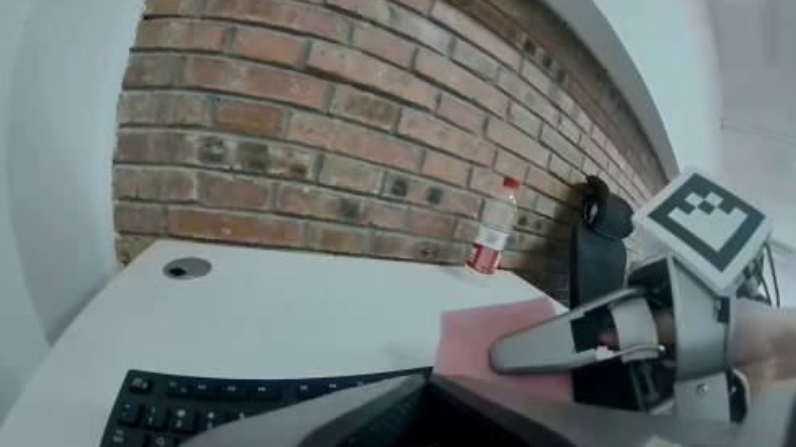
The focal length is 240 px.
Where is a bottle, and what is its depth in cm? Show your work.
Location: (501, 210)
Edge pixels: (477, 281), (510, 178)
Size in pixels = √((510 − 477)² + (281 − 178)²) = 108 px
Real size ≈ 21.2 cm
Distance = focal length × real size ÷ size in pixels = 240 × 21.2 ÷ 108 = 47.1 cm
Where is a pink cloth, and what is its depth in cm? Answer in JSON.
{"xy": [469, 330], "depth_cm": 18.5}
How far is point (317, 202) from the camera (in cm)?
39.7
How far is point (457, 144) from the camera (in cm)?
46.7
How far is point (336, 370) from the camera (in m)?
0.208
